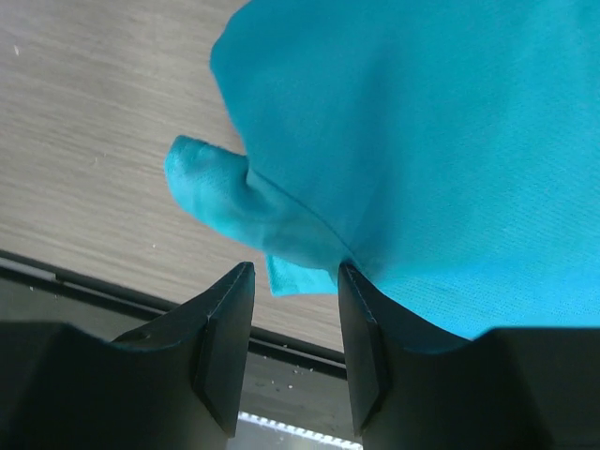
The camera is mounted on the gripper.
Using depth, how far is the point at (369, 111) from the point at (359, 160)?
1.6 cm
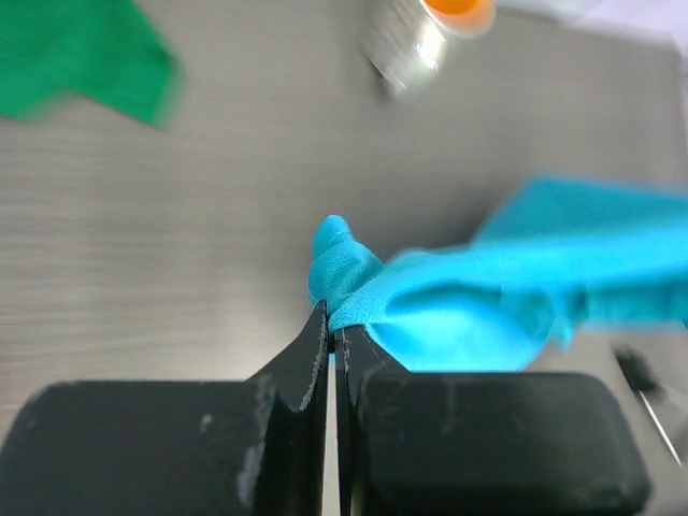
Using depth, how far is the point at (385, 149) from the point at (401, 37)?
11.8 cm
